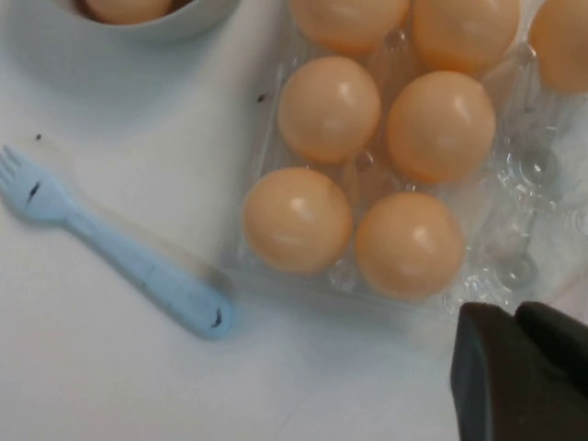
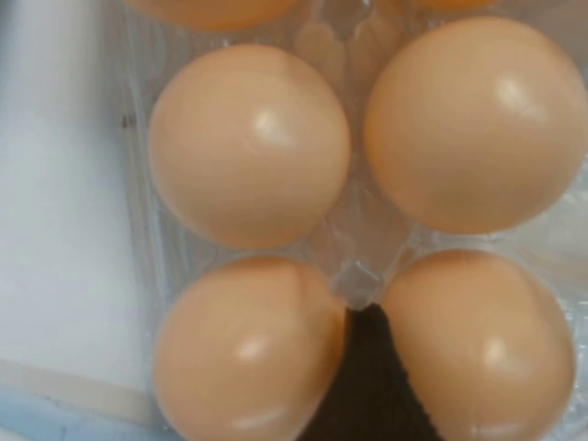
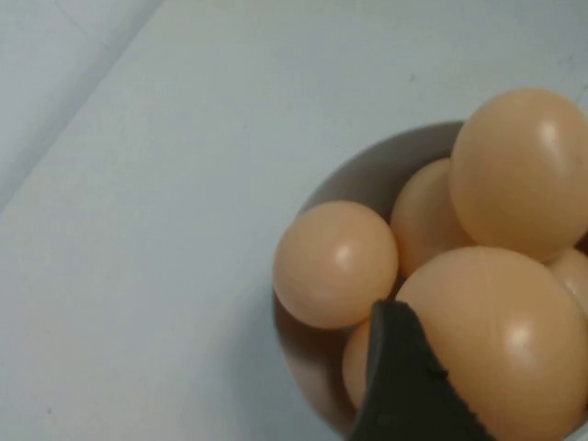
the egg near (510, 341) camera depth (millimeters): 114
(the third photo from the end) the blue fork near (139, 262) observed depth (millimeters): 314
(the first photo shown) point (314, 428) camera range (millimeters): 290
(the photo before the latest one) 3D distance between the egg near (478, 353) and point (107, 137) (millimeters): 134
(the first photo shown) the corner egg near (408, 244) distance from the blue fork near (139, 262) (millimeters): 164
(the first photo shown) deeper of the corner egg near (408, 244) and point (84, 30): point (84, 30)
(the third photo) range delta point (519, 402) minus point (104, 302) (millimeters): -253
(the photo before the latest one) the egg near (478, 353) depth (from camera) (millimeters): 112
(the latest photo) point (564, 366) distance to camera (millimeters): 114
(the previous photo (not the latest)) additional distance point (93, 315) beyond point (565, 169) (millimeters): 89
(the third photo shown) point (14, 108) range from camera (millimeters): 412
